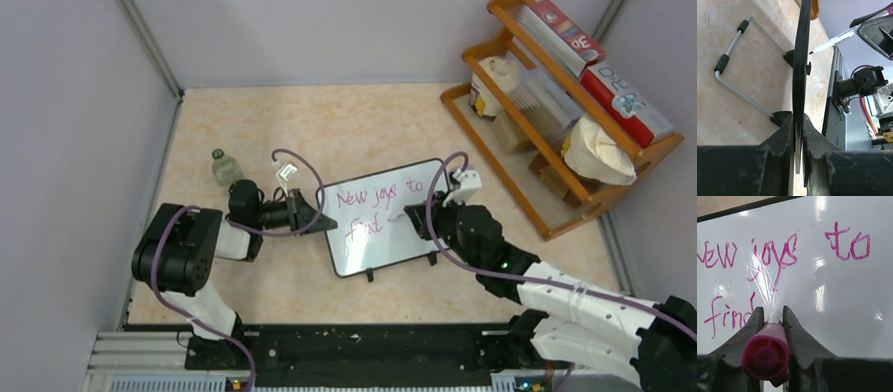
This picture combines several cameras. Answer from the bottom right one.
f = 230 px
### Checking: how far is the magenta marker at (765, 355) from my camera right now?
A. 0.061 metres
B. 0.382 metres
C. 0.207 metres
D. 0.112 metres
A

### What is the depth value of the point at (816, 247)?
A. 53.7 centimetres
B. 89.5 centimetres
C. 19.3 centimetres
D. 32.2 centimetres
C

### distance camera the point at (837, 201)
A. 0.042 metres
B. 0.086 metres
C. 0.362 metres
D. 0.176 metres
D

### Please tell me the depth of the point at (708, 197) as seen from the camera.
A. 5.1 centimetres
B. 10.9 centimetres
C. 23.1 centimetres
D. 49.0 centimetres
D

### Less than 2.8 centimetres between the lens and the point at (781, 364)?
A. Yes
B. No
B

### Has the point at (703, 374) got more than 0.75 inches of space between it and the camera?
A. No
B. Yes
B

